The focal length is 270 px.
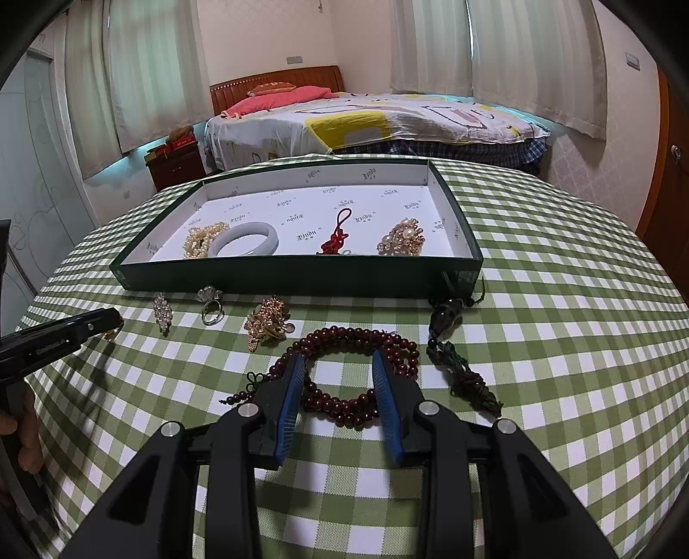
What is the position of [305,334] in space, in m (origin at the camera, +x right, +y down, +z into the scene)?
(-0.019, 0.025, 0.161)

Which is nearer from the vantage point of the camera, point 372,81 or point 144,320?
point 144,320

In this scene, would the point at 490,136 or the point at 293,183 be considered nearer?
the point at 293,183

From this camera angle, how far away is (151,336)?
17.1 cm

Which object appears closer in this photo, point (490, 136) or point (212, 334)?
point (212, 334)

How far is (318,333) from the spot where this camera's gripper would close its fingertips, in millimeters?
28

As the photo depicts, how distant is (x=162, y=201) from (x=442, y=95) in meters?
1.851

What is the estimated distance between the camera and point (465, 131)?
0.687 m

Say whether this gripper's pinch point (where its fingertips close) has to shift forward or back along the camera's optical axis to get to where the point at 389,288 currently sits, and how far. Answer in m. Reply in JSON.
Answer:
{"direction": "forward", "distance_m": 0.039}

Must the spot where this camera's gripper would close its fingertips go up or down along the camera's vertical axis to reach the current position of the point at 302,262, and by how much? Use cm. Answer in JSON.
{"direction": "up", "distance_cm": 5.6}

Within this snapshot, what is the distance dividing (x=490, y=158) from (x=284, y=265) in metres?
1.048

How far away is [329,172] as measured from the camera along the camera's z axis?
31.5 cm

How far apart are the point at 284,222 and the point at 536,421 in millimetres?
274

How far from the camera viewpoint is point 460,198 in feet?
0.923

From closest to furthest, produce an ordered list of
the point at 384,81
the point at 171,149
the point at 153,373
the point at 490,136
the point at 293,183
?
1. the point at 153,373
2. the point at 293,183
3. the point at 490,136
4. the point at 171,149
5. the point at 384,81

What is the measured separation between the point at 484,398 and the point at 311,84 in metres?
2.957

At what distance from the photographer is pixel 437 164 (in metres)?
0.441

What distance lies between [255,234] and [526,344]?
0.832 feet

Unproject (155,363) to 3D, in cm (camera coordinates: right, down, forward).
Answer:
(-12.9, 4.9, 15.2)

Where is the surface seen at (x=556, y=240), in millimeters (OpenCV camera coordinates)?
(241, -60, 208)

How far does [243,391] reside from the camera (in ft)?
0.437

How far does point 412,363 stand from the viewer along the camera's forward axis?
13.4cm

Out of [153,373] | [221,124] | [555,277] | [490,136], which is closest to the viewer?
[153,373]

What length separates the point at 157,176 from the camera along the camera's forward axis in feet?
5.257

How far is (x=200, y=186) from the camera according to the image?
0.338 m

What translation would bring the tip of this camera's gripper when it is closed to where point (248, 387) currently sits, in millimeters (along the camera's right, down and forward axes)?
(-50, 16, 7)

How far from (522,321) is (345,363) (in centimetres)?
12.2
